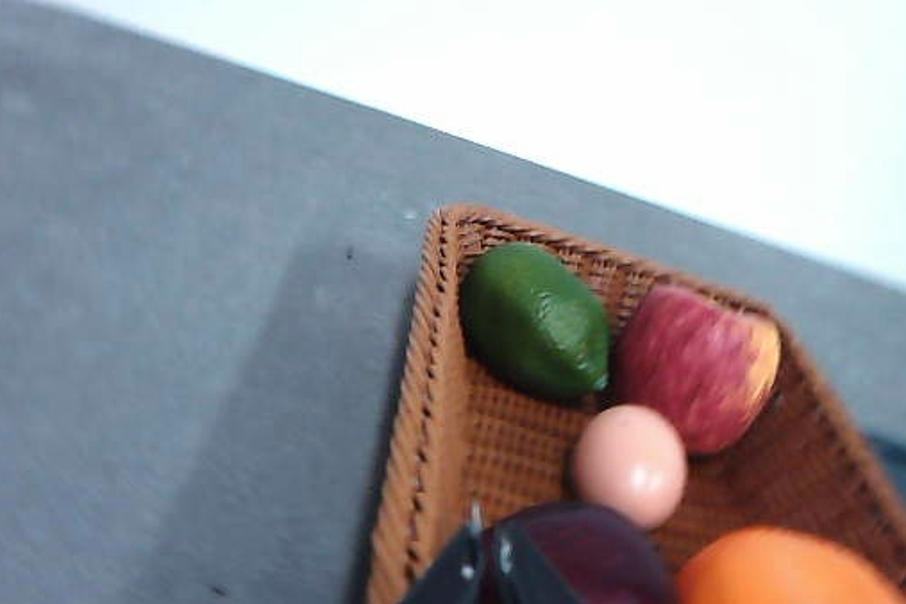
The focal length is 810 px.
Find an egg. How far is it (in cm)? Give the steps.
Position in the image: (629, 465)
Edge pixels: (579, 436), (686, 487)
Size in the image = √((686 - 579)² + (487 - 436)²) = 119 px
Real size ≈ 4.4 cm
Depth = focal length × real size / size in the image = 810 × 4.4 / 119 = 29.9 cm
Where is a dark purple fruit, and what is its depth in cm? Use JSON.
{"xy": [599, 579], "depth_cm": 20.9}
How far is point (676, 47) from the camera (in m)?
0.67
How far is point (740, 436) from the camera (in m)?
0.37
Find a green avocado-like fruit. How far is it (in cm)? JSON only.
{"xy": [535, 322], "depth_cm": 35.6}
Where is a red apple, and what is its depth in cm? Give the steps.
Position in the image: (697, 365)
Edge pixels: (626, 328), (762, 406)
Size in the image = √((762 - 626)² + (406 - 328)²) = 157 px
Real size ≈ 6.8 cm
Depth = focal length × real size / size in the image = 810 × 6.8 / 157 = 35.1 cm
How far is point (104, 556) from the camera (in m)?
0.25
